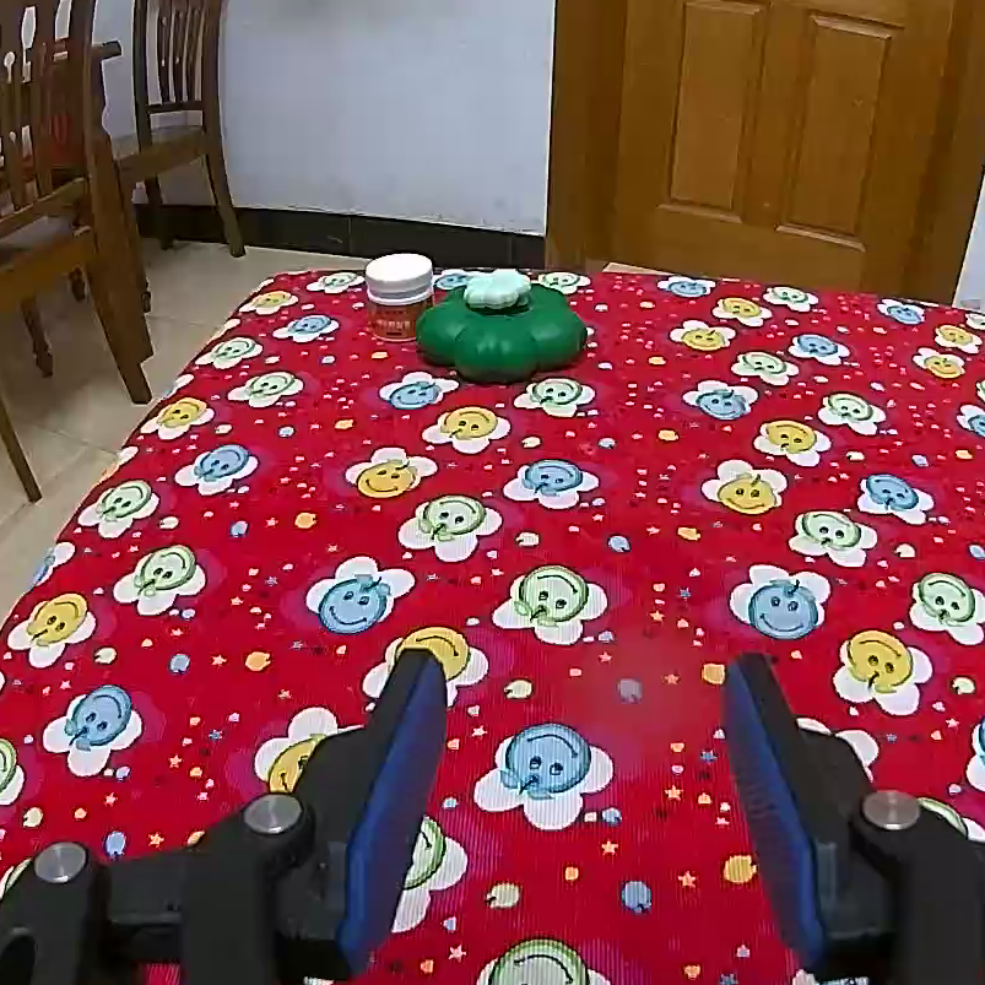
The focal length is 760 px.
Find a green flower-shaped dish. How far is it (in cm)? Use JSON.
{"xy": [499, 330], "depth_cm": 40.1}
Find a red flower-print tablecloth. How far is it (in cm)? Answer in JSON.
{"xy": [640, 524], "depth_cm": 31.1}
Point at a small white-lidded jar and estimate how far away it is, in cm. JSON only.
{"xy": [398, 293], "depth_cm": 41.9}
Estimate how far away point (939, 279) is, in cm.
153.3
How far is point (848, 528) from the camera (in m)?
0.313
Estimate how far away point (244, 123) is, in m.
1.810
